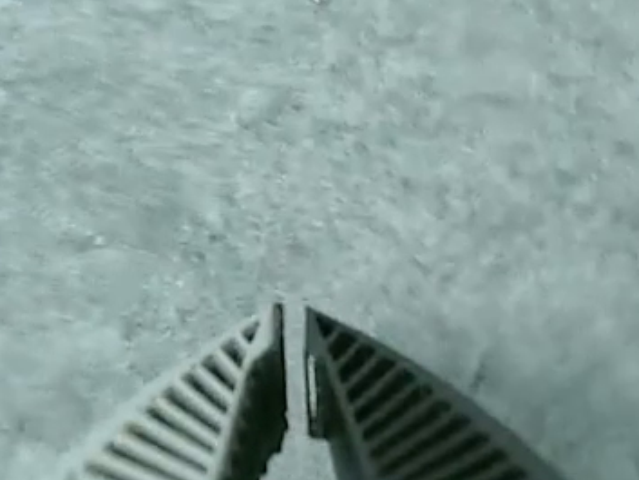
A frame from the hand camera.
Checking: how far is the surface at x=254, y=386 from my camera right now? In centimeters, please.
It's 11.0 cm away.

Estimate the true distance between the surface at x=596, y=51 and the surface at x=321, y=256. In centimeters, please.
My estimate is 10.7 cm.

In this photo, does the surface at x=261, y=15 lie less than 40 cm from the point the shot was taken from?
Yes.

